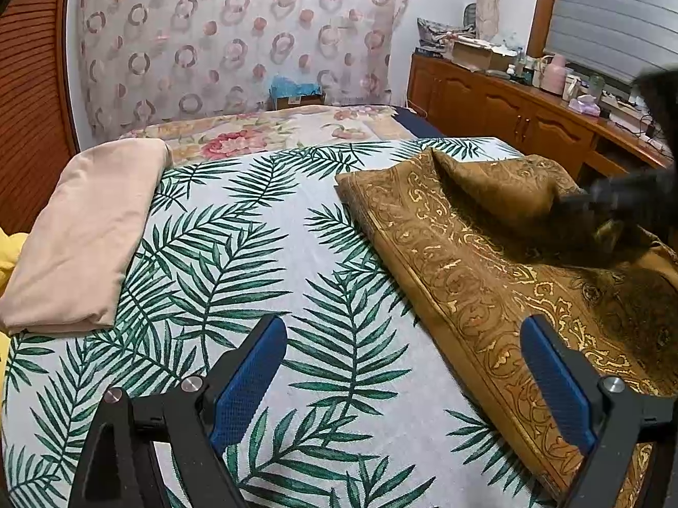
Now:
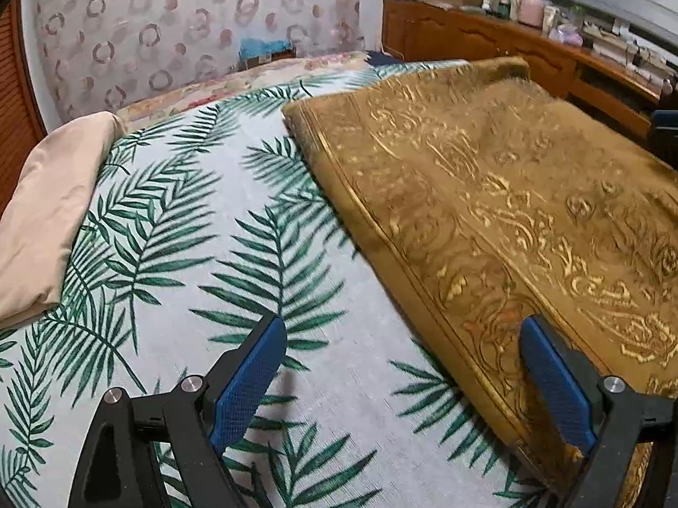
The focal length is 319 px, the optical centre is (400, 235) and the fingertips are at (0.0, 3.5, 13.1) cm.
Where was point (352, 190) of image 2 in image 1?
[412, 270]
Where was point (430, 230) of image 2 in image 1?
[482, 313]
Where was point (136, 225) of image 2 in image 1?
[201, 266]
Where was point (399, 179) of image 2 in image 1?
[452, 266]
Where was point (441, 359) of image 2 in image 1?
[485, 410]
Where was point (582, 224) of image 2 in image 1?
[593, 308]
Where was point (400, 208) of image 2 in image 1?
[457, 293]
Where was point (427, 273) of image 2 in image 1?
[479, 346]
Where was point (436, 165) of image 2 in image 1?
[478, 256]
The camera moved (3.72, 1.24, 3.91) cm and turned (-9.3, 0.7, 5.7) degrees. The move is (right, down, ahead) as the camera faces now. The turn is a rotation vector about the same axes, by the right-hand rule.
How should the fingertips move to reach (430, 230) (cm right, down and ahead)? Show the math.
In image 1: (482, 313)
Lens distortion: too large to triangulate
Depth ≈ 16.0 cm
Right of the camera = (x − centre x) × depth / focal length = (430 − 400) × 16.0 / 319 = 1.5 cm
Down from the camera = (y − centre y) × depth / focal length = (230 − 235) × 16.0 / 319 = -0.3 cm
From the fingertips = (right, down, depth) − fingertips = (1.5, -0.3, 16.0) − (0.0, 3.5, 13.1) = (1.5, -3.8, 2.9) cm
Between the fingers? no
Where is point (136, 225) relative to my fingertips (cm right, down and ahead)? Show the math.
In image 1: (201, 266)
Lens distortion: too large to triangulate
Depth ≈ 16.9 cm
Right of the camera ≈ -18.8 cm
Down from the camera ≈ -0.8 cm
From the fingertips = (right, down, depth) − fingertips = (-18.8, -0.8, 16.9) − (0.0, 3.5, 13.1) = (-18.8, -4.3, 3.8) cm
Between the fingers? no
